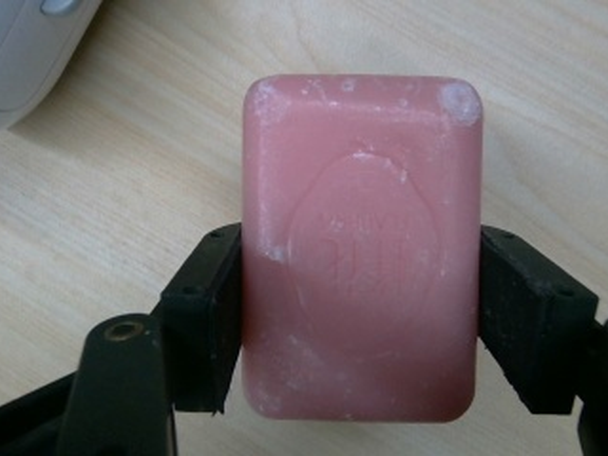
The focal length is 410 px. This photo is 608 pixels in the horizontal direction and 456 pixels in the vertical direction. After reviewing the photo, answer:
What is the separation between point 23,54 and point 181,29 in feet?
0.186

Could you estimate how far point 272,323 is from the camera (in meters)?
0.086

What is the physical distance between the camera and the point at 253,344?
88mm

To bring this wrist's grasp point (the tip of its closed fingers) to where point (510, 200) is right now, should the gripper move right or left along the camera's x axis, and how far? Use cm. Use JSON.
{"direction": "right", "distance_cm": 6.0}

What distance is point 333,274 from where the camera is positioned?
0.084 m

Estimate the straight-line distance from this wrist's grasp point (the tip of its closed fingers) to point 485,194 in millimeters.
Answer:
64

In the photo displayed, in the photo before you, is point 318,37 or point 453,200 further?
point 318,37

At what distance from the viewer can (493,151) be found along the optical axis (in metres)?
0.144

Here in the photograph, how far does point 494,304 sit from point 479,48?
0.103 m

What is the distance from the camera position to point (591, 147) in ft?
0.463

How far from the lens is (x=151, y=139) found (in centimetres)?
15.6

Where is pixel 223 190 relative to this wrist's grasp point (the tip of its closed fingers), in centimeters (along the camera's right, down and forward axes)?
(-4.3, -2.0, 4.2)

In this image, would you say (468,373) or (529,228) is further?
(529,228)

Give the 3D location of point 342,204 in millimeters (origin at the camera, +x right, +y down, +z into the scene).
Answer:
(8, -5, 83)

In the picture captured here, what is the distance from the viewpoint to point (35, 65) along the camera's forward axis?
0.120 metres

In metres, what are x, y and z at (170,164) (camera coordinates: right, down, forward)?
(-0.050, -0.024, 0.156)

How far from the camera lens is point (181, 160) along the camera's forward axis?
155 mm

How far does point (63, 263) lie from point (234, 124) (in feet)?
0.278

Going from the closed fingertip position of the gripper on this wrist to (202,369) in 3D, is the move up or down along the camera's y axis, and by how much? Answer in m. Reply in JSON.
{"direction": "down", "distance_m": 0.018}

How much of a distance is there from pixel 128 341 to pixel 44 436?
1.7 centimetres

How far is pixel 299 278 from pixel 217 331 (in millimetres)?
20

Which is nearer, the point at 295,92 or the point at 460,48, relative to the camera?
the point at 295,92

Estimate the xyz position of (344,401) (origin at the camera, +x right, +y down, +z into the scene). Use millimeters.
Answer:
(9, 36, 86)

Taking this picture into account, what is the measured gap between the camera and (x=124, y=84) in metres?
0.156

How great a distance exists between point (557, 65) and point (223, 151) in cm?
12.3
